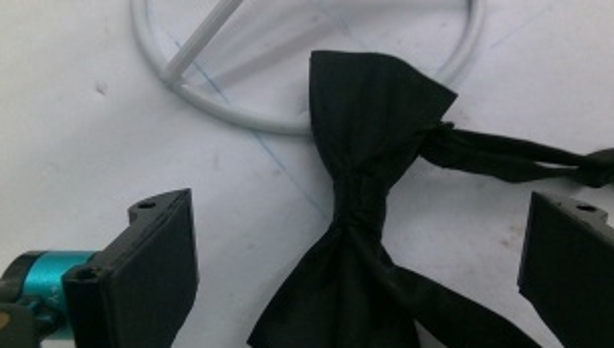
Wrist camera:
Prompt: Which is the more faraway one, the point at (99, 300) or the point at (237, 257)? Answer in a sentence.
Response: When the point at (99, 300) and the point at (237, 257) are compared by camera distance, the farther is the point at (237, 257).

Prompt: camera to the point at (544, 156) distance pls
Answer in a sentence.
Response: In this image, the depth of the point at (544, 156) is roughly 12.9 centimetres.

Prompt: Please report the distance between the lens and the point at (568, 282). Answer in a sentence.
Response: The distance from the camera to the point at (568, 282) is 8.3 centimetres.

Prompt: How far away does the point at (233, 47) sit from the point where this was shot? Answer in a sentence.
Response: Relative to the camera, the point at (233, 47) sits at a depth of 16.6 centimetres.

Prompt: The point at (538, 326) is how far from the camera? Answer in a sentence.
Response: Measured from the camera, the point at (538, 326) is 11.8 centimetres away.

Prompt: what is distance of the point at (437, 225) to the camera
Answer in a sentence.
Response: The point at (437, 225) has a depth from the camera of 13.5 centimetres.

